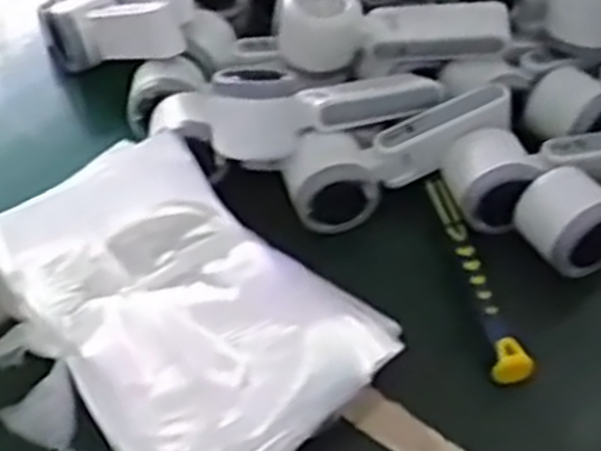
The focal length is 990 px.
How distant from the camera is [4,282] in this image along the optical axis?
0.592 metres

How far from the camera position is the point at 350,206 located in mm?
683

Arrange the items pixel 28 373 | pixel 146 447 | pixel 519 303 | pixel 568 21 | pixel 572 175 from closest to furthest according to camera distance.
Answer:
1. pixel 146 447
2. pixel 28 373
3. pixel 572 175
4. pixel 519 303
5. pixel 568 21

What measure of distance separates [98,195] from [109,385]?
0.139m

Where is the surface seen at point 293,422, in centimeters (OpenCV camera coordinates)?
(-0.4, 10.8, 54.5)

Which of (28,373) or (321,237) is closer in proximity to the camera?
(28,373)

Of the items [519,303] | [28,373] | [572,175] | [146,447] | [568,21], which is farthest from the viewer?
[568,21]

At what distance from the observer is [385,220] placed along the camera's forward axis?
0.670 m

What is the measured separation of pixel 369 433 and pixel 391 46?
0.909ft

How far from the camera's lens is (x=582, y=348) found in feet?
2.346

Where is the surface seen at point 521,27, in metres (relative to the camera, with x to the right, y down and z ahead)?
(0.170, -0.152, 0.764)

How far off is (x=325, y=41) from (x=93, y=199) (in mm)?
213

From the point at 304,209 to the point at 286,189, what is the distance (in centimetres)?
3.4

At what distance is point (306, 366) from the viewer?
557 mm

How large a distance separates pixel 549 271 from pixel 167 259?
0.253m

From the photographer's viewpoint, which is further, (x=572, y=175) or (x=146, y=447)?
(x=572, y=175)

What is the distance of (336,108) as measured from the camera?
68.2cm

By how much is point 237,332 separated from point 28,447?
0.137 meters

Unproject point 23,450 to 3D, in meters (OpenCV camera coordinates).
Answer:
(-0.159, 0.129, 0.563)

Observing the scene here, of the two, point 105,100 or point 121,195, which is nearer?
point 121,195

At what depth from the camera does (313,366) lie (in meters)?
0.558

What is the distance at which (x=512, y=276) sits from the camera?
695mm

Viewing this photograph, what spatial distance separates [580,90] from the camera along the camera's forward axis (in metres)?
0.731
